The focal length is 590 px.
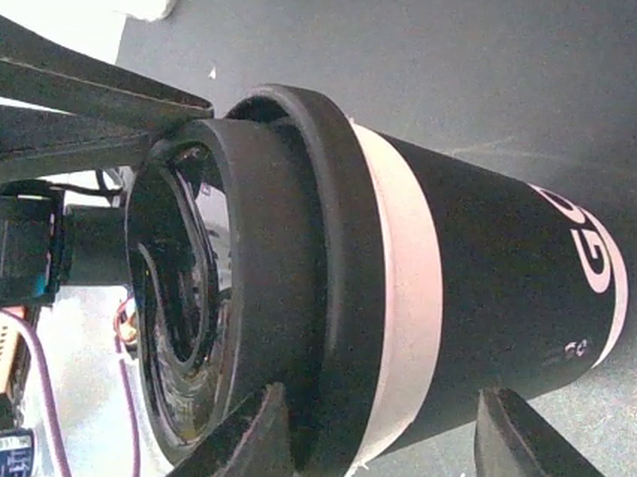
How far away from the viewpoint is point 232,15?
1.320 feet

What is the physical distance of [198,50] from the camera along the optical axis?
1.472 feet

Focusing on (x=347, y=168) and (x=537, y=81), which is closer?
(x=347, y=168)

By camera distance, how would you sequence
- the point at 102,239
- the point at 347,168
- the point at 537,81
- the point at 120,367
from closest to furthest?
the point at 347,168 < the point at 537,81 < the point at 102,239 < the point at 120,367

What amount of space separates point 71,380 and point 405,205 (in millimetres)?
687

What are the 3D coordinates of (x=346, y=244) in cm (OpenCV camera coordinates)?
(0.5, 0.1, 9.5)

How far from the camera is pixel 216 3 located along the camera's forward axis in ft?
1.40

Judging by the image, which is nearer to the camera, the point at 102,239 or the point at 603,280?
the point at 603,280

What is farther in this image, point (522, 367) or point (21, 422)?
point (21, 422)

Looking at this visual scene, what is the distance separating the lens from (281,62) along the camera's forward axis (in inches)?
13.54

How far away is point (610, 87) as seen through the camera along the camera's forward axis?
0.572ft

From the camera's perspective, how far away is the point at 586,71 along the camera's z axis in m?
0.18

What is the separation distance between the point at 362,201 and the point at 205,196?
0.04 metres

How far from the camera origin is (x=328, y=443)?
3.80 inches

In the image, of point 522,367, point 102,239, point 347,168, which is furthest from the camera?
point 102,239

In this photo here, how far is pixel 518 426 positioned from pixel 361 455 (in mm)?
34

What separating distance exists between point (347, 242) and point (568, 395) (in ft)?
0.41

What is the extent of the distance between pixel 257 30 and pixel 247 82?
34mm

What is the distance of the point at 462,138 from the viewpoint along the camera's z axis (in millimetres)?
224

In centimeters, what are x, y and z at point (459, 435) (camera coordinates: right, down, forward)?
(5.3, 7.4, 21.9)

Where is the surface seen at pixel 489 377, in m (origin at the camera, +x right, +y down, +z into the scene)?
(0.036, 0.029, 0.123)

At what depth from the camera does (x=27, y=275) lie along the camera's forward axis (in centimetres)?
40.6
